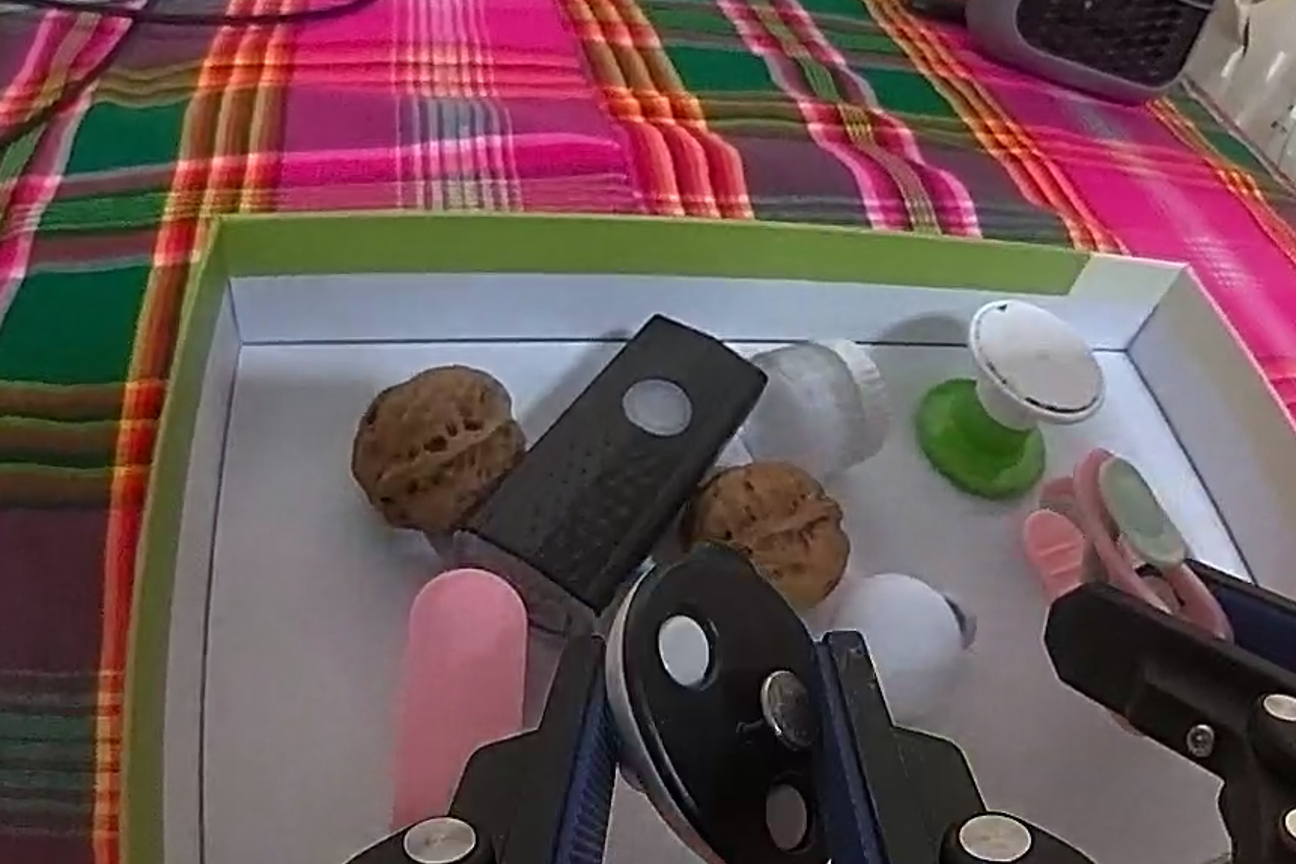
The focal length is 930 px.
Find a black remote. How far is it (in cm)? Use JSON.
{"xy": [617, 456], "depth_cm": 15.8}
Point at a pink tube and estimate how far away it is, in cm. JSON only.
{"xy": [459, 684], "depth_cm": 12.3}
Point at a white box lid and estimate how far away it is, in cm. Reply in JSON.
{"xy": [214, 456], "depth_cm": 15.6}
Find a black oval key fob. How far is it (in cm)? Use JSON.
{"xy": [712, 729], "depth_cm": 10.5}
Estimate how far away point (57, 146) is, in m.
0.208
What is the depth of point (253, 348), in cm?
18.0
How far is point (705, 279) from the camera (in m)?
0.197
